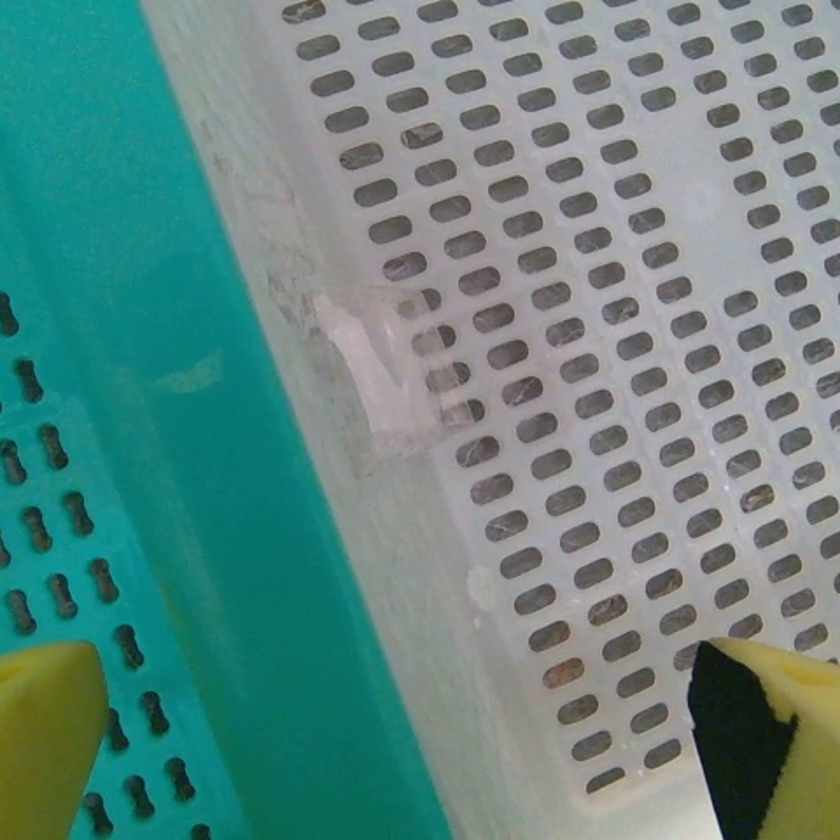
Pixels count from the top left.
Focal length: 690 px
Question: How would the gripper need to translate, in its own coordinates, for its tips to touch the white perforated plastic basket at (x=662, y=217)? I need it in mm.
Answer: 68 millimeters to the right, 43 millimeters up and 110 millimeters forward

Question: What distance is the teal basket at (x=67, y=459) from the robot's fingertips? I need it in mm.
Answer: about 96 millimeters

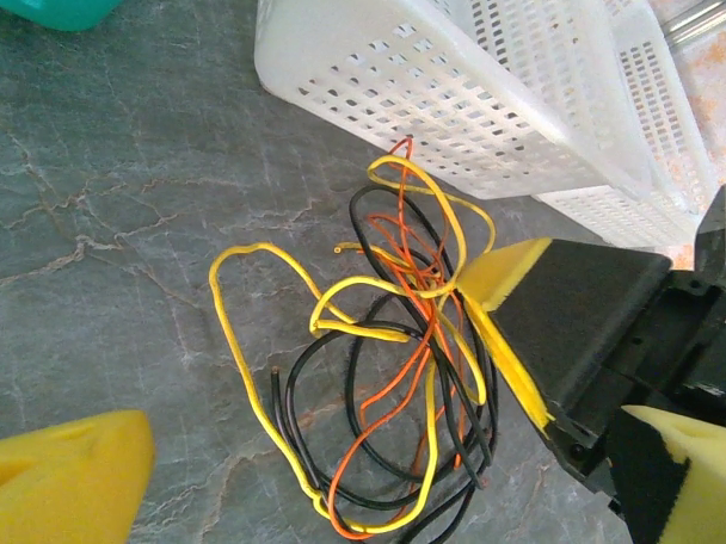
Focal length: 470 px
Question: How would the gripper need to translate, in its own coordinates, for its tips to touch the white basket at (x=492, y=66)? I need it in mm.
Answer: 42 millimeters to the right, 61 millimeters up and 119 millimeters forward

Question: What distance is the teal basket at (x=60, y=0) from the robot's fingertips? I need it in mm.
Answer: about 163 millimeters

